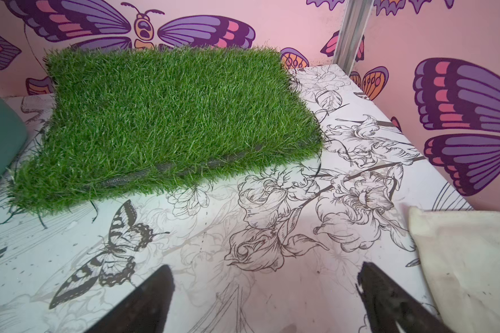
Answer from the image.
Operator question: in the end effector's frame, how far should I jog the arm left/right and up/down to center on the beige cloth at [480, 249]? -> 19 centimeters right, 5 centimeters down
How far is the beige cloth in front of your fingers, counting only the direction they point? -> 6 centimeters
